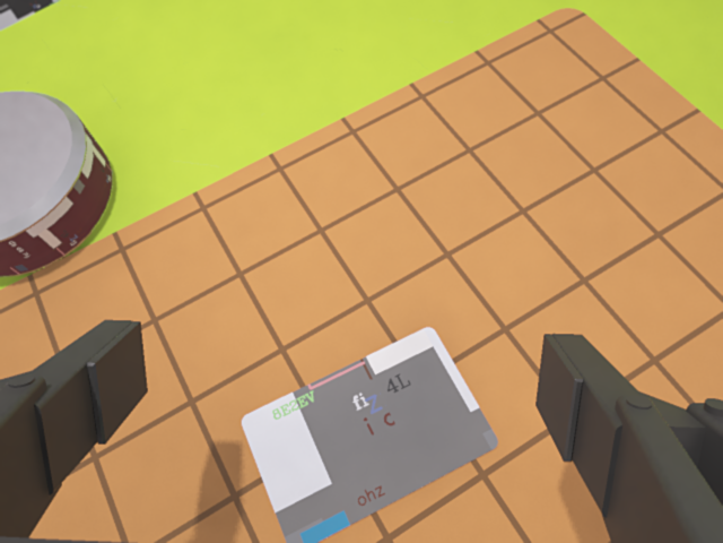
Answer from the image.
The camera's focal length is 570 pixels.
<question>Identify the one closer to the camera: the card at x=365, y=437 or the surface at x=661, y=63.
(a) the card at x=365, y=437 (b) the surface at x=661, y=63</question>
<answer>a</answer>
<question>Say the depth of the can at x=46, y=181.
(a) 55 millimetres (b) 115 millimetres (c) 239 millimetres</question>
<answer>c</answer>
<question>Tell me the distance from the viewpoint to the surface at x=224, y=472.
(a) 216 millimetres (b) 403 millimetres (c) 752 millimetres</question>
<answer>a</answer>
